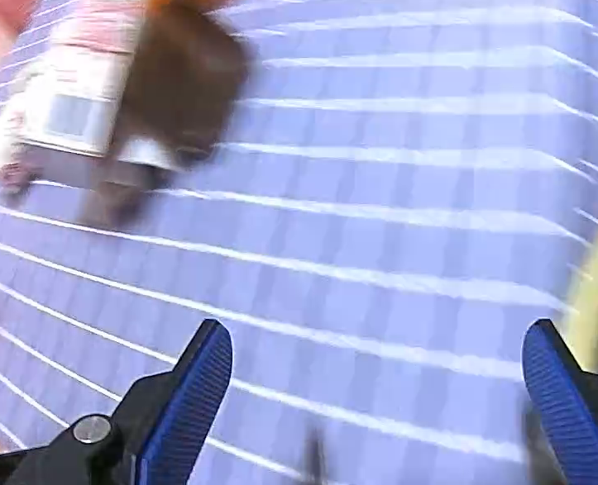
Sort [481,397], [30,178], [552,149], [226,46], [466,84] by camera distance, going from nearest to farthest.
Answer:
1. [481,397]
2. [552,149]
3. [466,84]
4. [226,46]
5. [30,178]

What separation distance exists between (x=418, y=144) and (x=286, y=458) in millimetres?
141

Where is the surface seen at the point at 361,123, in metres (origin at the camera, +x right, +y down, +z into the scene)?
(0.028, -0.055, 0.231)

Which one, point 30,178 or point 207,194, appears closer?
point 207,194

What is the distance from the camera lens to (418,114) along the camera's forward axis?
0.716 feet

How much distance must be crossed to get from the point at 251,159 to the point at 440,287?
118mm

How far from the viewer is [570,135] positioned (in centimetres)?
18.1

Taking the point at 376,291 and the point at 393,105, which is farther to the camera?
the point at 393,105

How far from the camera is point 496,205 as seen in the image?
7.28 inches

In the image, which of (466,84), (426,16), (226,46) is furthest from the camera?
(226,46)

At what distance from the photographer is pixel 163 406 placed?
90 mm

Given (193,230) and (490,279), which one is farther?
(193,230)

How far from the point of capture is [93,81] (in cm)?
23.3

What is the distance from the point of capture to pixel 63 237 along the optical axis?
1.009 ft

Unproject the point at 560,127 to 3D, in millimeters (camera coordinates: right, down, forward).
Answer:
(105, -46, 183)

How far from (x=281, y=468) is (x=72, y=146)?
0.17m

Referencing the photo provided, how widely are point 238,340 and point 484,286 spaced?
0.343 feet

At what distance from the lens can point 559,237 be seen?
0.17m

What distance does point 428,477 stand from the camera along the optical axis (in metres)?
0.16

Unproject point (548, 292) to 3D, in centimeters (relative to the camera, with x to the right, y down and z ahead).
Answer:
(8.7, 1.9, 16.4)

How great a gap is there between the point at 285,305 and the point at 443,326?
0.221 feet

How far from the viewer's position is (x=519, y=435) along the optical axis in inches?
5.92

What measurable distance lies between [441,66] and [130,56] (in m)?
0.15
